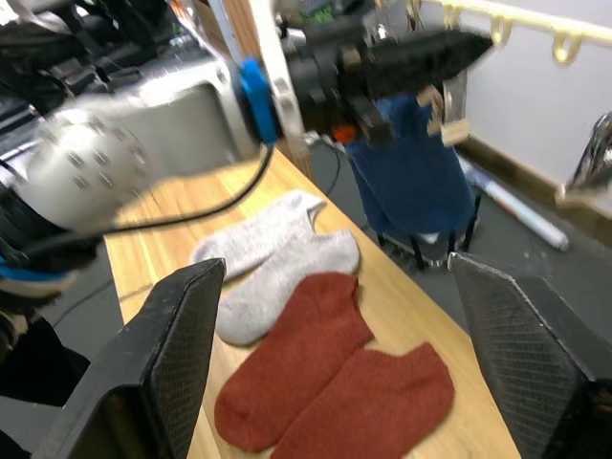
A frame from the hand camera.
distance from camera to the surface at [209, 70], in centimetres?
18.7 centimetres

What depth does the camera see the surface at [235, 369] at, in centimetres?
37.8 centimetres

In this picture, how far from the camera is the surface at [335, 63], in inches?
7.7 inches

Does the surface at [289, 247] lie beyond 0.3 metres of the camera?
yes

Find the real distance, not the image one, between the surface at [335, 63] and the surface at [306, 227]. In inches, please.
11.1 inches

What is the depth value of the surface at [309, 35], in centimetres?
20.1 centimetres

